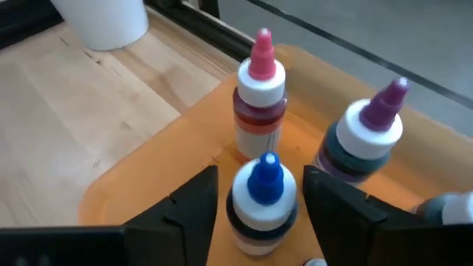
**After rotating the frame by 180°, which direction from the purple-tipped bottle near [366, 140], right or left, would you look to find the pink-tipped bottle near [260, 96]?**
right

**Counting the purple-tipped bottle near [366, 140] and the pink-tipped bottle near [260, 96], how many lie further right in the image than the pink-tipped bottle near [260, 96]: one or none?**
one

